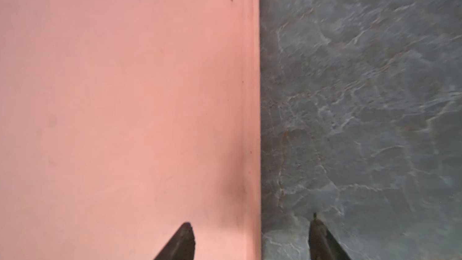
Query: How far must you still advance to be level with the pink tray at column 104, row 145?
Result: 4 cm
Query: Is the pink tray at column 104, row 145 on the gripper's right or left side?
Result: left
